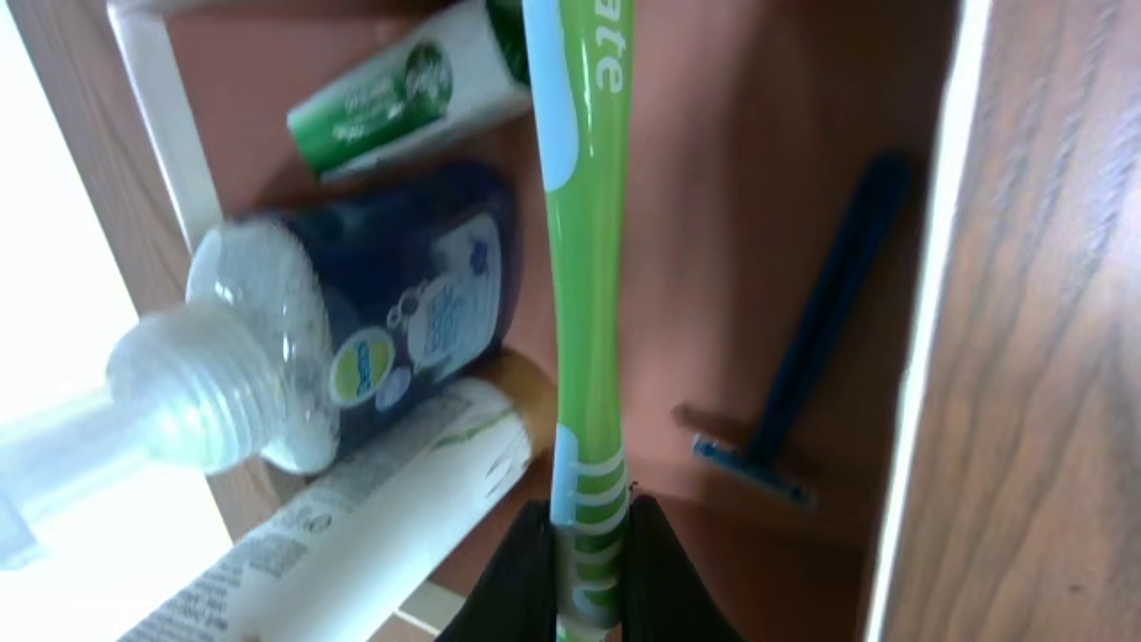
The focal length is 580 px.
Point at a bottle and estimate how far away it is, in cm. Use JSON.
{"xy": [350, 295], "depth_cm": 15.3}
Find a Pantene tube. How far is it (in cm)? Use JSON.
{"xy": [311, 582], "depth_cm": 14.8}
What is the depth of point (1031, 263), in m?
0.15
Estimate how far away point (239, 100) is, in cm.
17.8
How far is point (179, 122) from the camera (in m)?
0.17
